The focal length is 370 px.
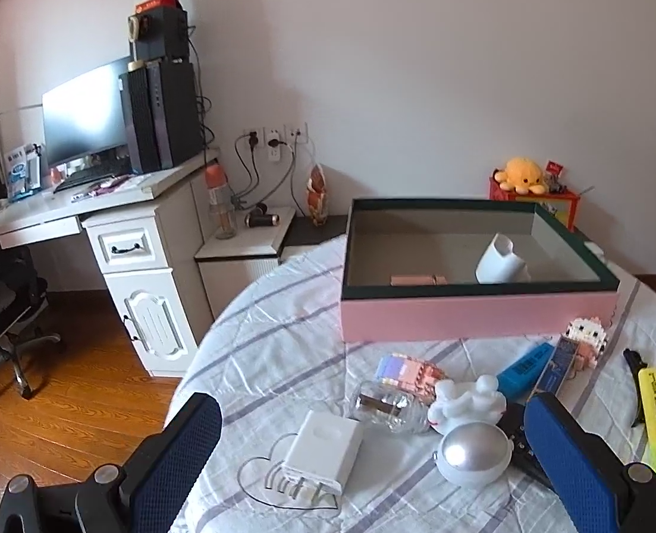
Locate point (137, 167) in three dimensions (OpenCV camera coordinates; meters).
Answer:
(-0.663, -0.347, 1.116)

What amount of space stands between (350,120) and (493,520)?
1378mm

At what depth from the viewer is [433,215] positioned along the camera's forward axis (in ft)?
1.680

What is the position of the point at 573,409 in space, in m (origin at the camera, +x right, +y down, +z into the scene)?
(0.193, 0.113, 0.228)

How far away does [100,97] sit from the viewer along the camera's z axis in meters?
1.175

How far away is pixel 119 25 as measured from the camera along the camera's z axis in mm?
1169

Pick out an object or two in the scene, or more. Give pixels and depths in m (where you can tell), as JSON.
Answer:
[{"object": "silver ball", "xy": [473, 454], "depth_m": 0.182}, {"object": "glass bottle", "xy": [386, 407]}, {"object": "pink box", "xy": [476, 318], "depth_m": 0.312}, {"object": "pink bar", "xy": [416, 280], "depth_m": 0.331}, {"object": "white charger", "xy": [322, 451], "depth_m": 0.211}]

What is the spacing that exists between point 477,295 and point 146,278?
1.056 metres

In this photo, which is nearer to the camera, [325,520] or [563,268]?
[325,520]

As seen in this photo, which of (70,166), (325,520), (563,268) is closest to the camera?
(325,520)

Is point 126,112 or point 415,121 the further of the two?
point 415,121

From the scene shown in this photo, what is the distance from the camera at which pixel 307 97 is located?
4.290 ft

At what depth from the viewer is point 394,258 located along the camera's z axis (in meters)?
0.461

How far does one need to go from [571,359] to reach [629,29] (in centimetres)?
177.7

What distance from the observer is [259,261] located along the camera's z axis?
120.3 centimetres

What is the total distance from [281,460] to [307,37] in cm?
139.7

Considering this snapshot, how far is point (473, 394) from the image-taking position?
0.666ft

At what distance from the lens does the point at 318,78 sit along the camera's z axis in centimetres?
127.2
